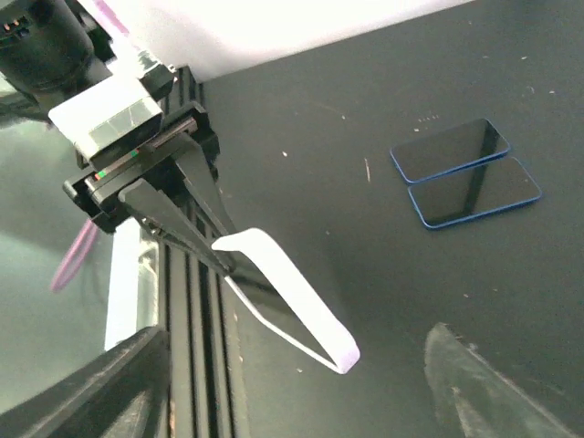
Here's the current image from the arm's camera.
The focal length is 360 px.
The surface at column 224, row 161 or the surface at column 400, row 230, farther from camera?
1. the surface at column 224, row 161
2. the surface at column 400, row 230
1
Which is at less depth: the surface at column 347, row 38 or the surface at column 464, row 318?
1. the surface at column 464, row 318
2. the surface at column 347, row 38
1
Estimate how far from the lens the surface at column 453, row 31 is.
1. 11.0 inches
2. 24.8 inches
3. 16.5 inches
2
Calculate the distance from the surface at column 464, row 318 to the surface at column 557, row 127.
1. 12.3 inches
2. 23.0 inches
1
